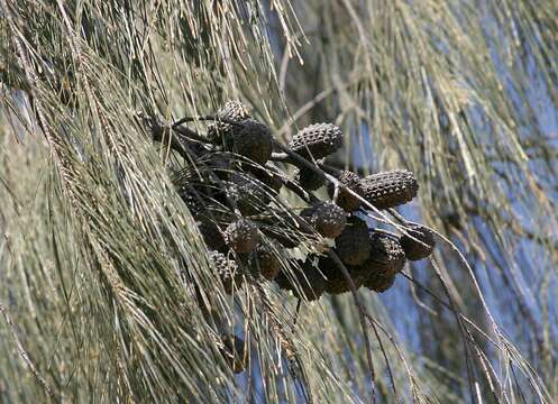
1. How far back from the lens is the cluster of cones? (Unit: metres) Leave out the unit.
0.81
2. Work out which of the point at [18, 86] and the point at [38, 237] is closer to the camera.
point at [18, 86]
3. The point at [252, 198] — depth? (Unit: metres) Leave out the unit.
0.81
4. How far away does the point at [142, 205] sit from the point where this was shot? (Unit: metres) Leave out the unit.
0.78
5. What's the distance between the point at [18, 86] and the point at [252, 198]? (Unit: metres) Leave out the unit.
0.11
